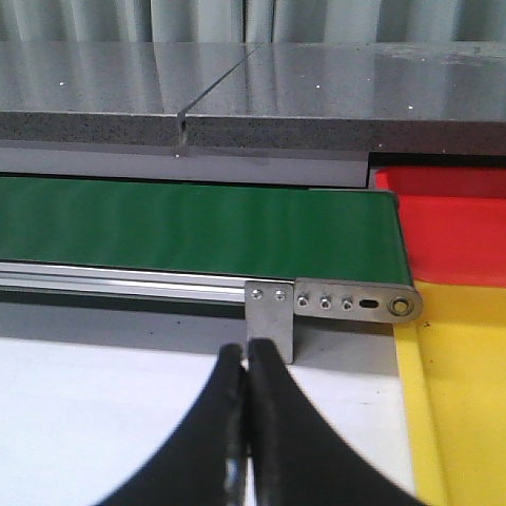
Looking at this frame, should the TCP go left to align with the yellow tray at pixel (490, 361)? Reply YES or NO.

NO

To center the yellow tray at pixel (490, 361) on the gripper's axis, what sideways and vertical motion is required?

16.9 cm right and 13.6 cm down

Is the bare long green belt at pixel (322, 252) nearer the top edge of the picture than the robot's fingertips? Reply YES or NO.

YES

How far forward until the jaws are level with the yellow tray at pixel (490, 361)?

21.6 cm

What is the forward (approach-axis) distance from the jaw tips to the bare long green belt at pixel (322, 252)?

24.6 cm

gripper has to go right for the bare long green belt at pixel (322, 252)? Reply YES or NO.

YES

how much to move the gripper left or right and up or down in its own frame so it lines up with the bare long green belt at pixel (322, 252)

5.2 cm right and 6.7 cm down

